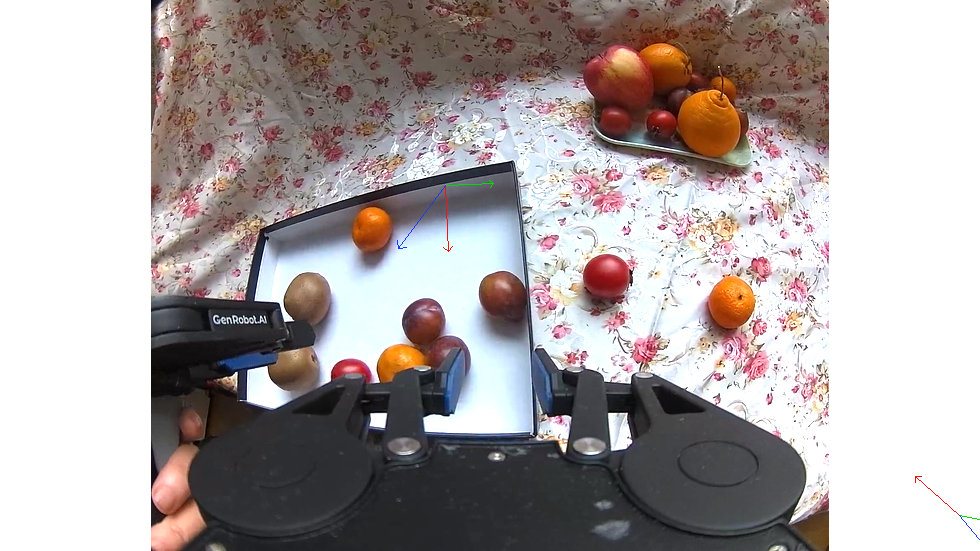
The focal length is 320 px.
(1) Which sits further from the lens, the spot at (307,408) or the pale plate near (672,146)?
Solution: The pale plate near (672,146)
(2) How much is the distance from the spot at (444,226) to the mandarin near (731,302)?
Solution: 253 mm
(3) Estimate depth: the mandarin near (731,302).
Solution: 186 mm
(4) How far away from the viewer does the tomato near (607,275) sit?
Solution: 219 mm
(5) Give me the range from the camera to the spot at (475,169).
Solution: 257 mm
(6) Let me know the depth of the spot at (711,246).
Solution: 230 mm
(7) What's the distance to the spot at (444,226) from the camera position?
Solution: 289 mm
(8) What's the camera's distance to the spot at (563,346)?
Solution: 233 mm
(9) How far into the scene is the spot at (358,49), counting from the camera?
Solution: 301 mm
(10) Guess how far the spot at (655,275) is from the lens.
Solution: 234 mm
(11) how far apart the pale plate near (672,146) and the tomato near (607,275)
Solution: 176 mm
